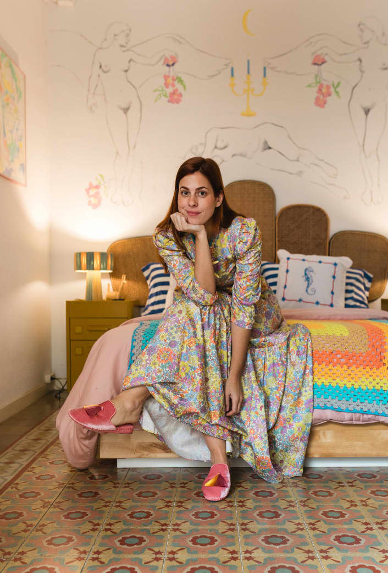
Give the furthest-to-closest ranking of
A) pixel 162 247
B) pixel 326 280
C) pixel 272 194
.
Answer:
pixel 272 194 → pixel 326 280 → pixel 162 247

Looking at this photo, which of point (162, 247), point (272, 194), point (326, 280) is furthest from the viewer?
point (272, 194)

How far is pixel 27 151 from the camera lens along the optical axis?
3920 millimetres

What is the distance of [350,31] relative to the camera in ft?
14.1

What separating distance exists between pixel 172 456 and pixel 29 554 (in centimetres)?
81

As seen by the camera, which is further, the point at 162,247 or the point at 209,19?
the point at 209,19

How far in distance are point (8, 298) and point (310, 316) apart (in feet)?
6.04

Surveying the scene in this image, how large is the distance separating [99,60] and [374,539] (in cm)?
384

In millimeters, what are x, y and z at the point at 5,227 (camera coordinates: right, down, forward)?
(-1146, -361, 3485)

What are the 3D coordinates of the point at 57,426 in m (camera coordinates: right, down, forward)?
(-0.54, 0.55, 2.26)

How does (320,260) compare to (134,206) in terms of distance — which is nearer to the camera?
(320,260)

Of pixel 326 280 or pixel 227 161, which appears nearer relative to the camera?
pixel 326 280

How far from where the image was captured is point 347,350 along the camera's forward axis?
2297 millimetres

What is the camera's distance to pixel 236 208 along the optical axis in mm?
4297

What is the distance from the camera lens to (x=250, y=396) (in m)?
2.17

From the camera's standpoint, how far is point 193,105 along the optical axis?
432 cm

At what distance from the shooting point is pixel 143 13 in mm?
4330

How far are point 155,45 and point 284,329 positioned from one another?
2.89 metres

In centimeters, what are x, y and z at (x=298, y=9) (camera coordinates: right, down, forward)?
(78, -208, 429)

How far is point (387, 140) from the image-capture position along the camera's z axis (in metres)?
4.30

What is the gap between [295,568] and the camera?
1472 millimetres

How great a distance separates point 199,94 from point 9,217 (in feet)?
5.73

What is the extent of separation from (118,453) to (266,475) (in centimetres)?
58
